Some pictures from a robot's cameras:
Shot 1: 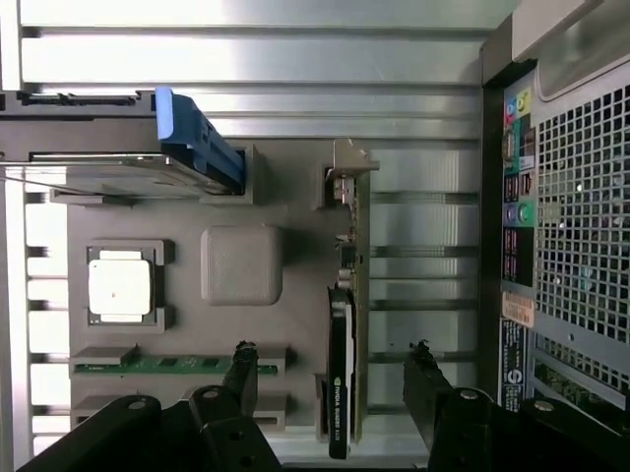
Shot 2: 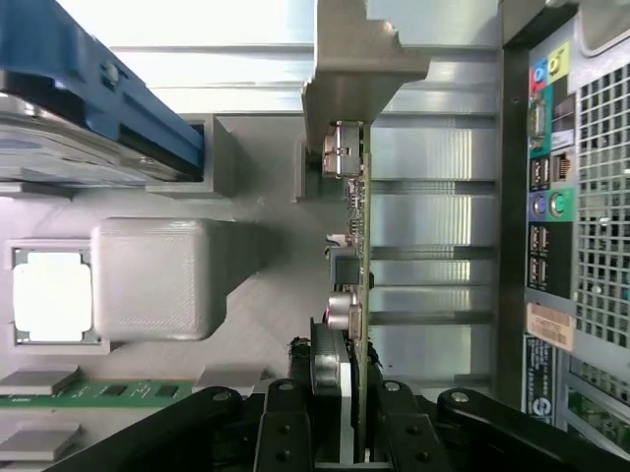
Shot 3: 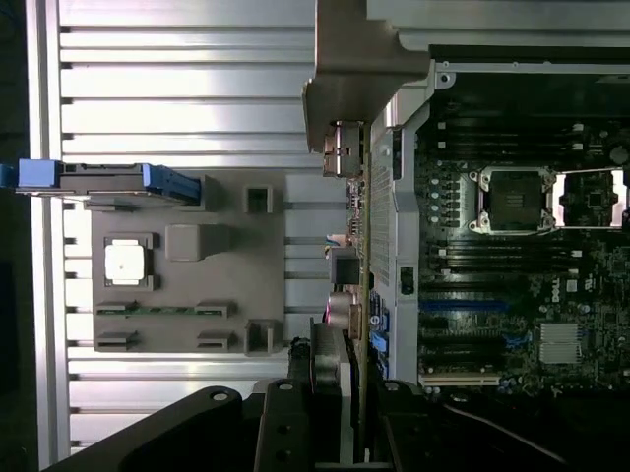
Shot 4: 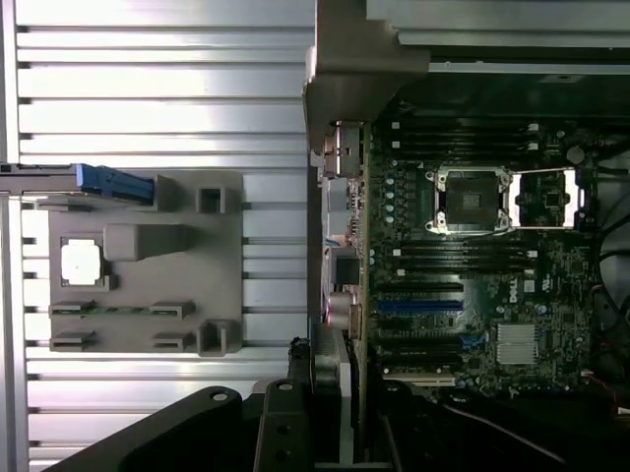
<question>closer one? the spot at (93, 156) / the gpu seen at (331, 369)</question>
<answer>The gpu seen at (331, 369) is closer to the camera.</answer>
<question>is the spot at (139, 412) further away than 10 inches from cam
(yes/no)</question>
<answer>yes</answer>
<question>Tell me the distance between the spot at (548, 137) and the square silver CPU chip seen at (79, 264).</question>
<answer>~21.1 inches</answer>
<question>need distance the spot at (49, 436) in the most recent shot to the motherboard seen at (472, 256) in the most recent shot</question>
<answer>It's about 21.1 inches.</answer>
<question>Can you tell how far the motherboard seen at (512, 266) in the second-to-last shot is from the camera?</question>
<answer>Looks like 16.9 inches.</answer>
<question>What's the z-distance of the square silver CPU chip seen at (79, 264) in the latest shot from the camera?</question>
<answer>Maybe 16.7 inches.</answer>
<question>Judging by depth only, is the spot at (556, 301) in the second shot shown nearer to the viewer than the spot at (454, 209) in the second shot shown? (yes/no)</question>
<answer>yes</answer>
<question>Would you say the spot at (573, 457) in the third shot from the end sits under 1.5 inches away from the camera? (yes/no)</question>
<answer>no</answer>
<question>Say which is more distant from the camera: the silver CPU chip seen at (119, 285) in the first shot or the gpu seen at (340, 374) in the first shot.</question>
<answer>Probably the silver CPU chip.</answer>
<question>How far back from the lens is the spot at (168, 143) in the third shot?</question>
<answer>Approximately 17.5 inches.</answer>
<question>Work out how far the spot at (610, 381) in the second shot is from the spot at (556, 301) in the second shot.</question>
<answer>Straight line: 1.6 inches.</answer>
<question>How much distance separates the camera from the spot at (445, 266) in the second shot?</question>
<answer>Depth: 9.3 inches.</answer>
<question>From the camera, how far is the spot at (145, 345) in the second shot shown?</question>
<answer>I'd estimate 9.1 inches.</answer>
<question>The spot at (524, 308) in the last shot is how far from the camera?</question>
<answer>The depth is 17.0 inches.</answer>
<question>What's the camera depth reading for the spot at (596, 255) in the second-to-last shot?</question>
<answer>About 17.0 inches from the camera.</answer>
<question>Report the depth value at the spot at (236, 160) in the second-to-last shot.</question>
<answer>It's about 17.5 inches away.</answer>
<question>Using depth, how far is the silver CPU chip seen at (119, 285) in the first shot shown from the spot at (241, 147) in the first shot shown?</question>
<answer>Best guess: 5.0 inches.</answer>
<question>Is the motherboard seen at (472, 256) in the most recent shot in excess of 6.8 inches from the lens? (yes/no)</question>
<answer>yes</answer>
